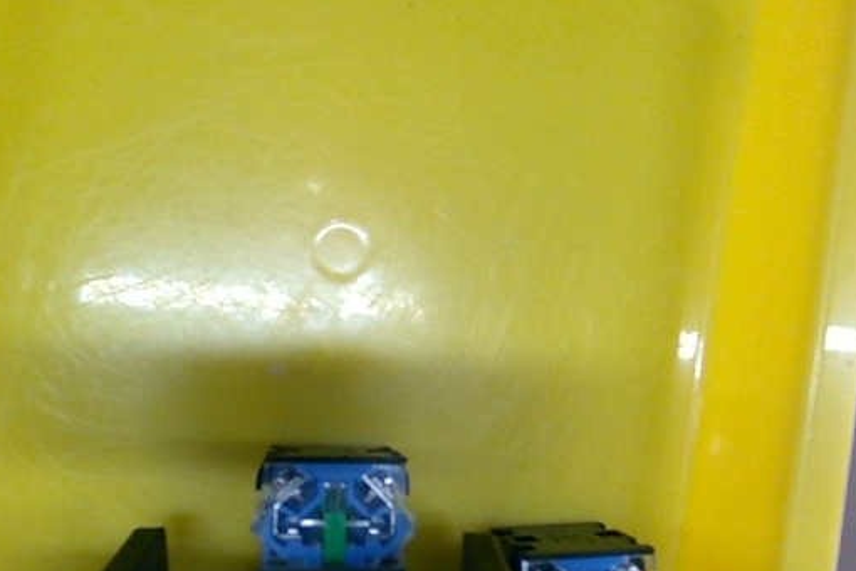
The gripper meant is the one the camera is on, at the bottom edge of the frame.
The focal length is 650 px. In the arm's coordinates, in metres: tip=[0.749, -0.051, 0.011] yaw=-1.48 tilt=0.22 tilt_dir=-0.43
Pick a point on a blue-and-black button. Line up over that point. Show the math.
Blue-and-black button: pixel (333, 565)
Going straight down, the gripper lands at: (319, 560)
Error right in the image ~ 0.002 m
Error up in the image ~ 0.004 m
Image right, in the arm's axes = (cos(yaw), sin(yaw)) = (cos(-1.48), sin(-1.48)) = (0.091, -0.996)
Image up, in the arm's axes = (-sin(yaw), cos(yaw)) = (0.996, 0.091)
Move = error right * image right + error up * image up = 0.002 * (0.091, -0.996) + 0.004 * (0.996, 0.091) = (0.004, -0.002) m
Target = tip + move = (0.749, -0.051) + (0.004, -0.002) = (0.753, -0.053) m
Length of the move = sqrt(0.004**2 + (-0.002)**2) = 0.004 m
Lined up before the move (within 0.02 m)? 0.004 < 0.02, so yes
